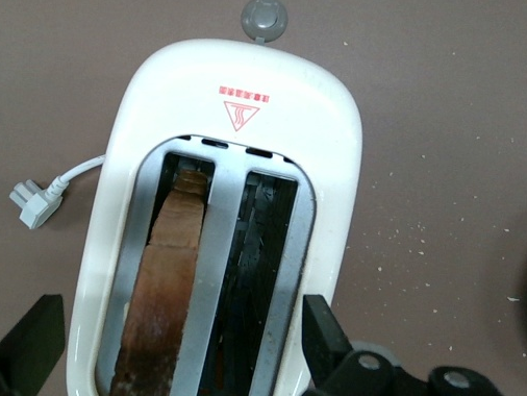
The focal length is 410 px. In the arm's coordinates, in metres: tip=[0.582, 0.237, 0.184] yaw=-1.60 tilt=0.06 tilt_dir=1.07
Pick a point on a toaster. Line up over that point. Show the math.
Toaster: at (236, 83)
Spot straight below the gripper: (184, 303)
Gap right in the picture ≈ 0.023 m
Gap up in the picture ≈ 0.092 m
Picture right, in the arm's axes = (cos(yaw), sin(yaw)) = (cos(-1.60), sin(-1.60)) = (-0.029, -1.000)
Picture up, in the arm's axes = (-sin(yaw), cos(yaw)) = (1.000, -0.029)
Move = gap right × picture right + gap up × picture up = 0.023 × (-0.029, -1.000) + 0.092 × (1.000, -0.029) = (0.091, -0.026) m
Target = tip + move = (0.582, 0.237) + (0.091, -0.026) = (0.673, 0.211) m
Length of the move = √(0.091² + (-0.026)²) = 0.095 m
Already lined up (within 0.02 m)? 0.095 ≥ 0.02, so no
